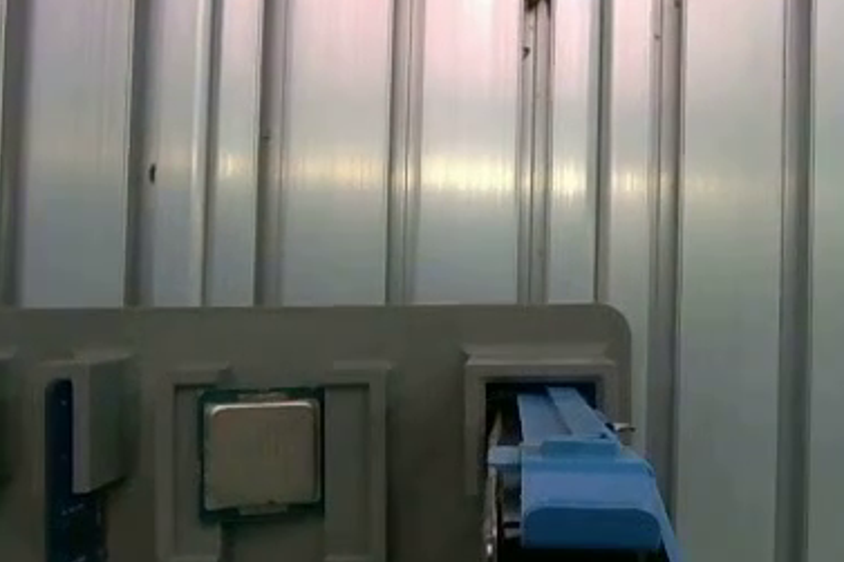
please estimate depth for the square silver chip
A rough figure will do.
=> 10 in
